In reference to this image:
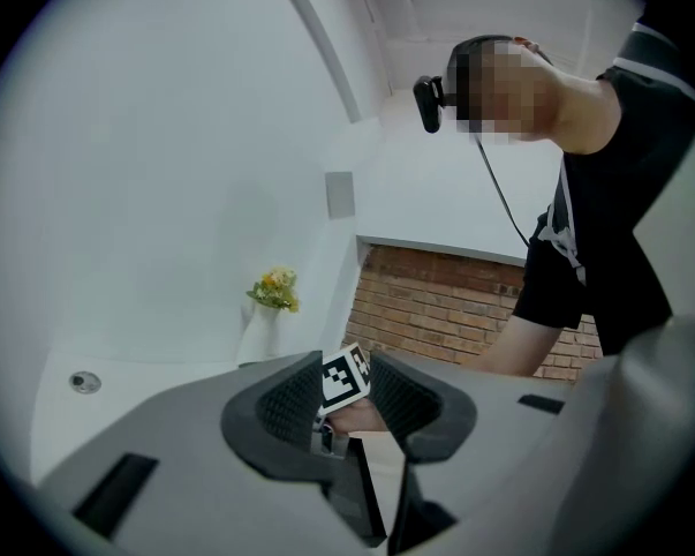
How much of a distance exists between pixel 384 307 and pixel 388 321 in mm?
71

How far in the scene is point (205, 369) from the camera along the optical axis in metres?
0.41

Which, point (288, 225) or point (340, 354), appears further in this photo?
point (288, 225)

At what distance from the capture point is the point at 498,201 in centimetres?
61.8

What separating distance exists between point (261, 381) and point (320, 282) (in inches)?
27.56

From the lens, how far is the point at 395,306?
822 millimetres

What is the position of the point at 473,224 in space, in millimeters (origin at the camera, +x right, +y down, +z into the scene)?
(552, -232, 646)

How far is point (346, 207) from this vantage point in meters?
0.78

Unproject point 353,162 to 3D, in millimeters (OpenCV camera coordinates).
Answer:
(26, -522, 692)

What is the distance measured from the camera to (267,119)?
0.41 meters

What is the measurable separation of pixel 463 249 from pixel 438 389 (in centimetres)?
76.6

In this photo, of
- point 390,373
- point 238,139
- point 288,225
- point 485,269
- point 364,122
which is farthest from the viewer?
point 364,122

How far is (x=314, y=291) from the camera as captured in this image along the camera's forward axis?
2.520 ft

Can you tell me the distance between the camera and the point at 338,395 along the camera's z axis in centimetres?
19.1

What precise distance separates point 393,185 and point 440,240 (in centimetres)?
39.3

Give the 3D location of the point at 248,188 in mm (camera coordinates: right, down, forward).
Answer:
(-299, -267, 446)

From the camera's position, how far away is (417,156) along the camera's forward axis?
32.46 inches

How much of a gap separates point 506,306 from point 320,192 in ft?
3.32

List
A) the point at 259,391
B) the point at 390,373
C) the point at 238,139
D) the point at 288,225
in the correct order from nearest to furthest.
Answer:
1. the point at 259,391
2. the point at 390,373
3. the point at 238,139
4. the point at 288,225

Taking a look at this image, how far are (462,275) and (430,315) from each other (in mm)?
250

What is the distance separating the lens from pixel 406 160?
842 millimetres

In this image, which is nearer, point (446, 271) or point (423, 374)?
point (423, 374)

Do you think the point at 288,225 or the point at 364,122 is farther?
the point at 364,122
